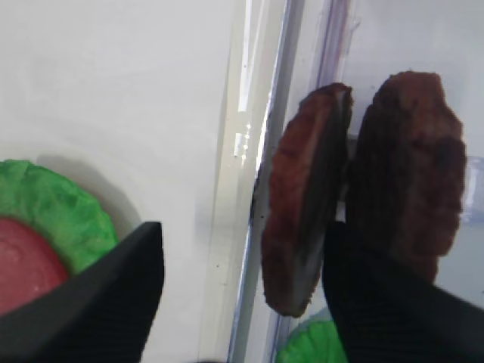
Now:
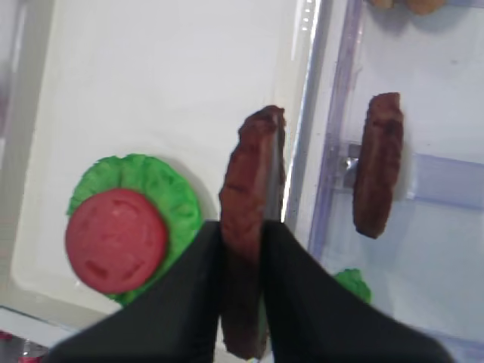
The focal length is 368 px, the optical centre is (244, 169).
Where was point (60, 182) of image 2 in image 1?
out of view
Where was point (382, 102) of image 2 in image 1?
[420, 95]
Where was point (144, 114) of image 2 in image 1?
[27, 93]
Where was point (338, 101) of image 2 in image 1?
[323, 75]
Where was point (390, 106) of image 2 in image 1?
[437, 105]
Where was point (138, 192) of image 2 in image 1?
[20, 221]
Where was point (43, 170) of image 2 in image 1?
out of view
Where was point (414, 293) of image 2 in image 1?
hidden
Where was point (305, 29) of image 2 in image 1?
out of view
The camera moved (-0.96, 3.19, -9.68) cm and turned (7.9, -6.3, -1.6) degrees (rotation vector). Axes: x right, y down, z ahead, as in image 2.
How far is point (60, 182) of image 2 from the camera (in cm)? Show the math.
In image 1: out of view, so can't triangulate
Estimated depth ≈ 33.9 cm
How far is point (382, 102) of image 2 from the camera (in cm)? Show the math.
In image 1: (420, 95)
Lens distortion: small
Corrected for the turn = (420, 95) rotated by (-7.9, 6.3, 1.6) degrees = (470, 150)
Disparity in x = 470 - 382 = 88 px
Pixels from centre = 470 - 244 = 226 px
Depth = (focal length * move right - pixels from centre * move ahead) / disparity = (368 * (-0.96) - 226 * (-9.68)) / 88 = (-353.28 - (-2187.68)) / 88 = 1834.4 / 88 = 20.8 cm
